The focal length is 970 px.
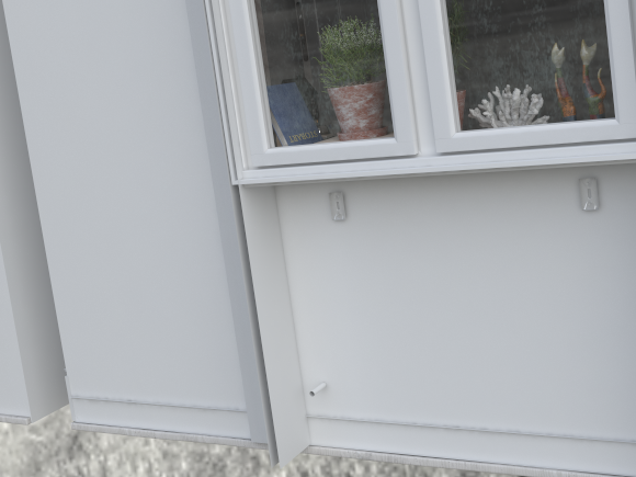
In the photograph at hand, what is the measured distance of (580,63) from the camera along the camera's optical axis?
6.93ft

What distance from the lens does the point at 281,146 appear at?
99.4 inches

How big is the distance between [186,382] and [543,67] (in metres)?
1.49

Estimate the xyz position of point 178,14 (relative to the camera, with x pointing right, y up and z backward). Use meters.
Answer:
(-0.40, 0.64, -2.72)

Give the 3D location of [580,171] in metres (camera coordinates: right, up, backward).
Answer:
(0.61, 0.16, -2.28)

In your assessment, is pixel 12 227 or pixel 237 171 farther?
pixel 12 227

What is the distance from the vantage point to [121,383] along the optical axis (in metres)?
3.15

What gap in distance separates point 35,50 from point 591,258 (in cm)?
180

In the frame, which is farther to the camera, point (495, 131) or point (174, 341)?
point (174, 341)

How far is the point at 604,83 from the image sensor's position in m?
2.10

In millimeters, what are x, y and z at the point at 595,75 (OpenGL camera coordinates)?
(601, 354, -2102)

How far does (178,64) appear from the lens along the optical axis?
9.06 ft

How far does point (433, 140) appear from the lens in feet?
7.60

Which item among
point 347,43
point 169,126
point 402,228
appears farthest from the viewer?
point 169,126

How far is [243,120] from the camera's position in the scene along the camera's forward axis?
8.40 feet

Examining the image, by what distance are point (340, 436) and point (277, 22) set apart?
1.17 metres

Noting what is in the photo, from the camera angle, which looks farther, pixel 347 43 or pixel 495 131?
pixel 347 43

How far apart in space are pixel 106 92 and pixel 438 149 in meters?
1.14

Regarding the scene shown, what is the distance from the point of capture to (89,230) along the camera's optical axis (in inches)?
121

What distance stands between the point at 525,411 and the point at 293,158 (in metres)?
0.87

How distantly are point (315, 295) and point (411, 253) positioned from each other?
0.33 meters

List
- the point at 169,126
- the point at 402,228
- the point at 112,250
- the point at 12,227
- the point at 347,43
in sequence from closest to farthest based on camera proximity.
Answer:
the point at 347,43
the point at 402,228
the point at 169,126
the point at 112,250
the point at 12,227

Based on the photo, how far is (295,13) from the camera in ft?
7.93
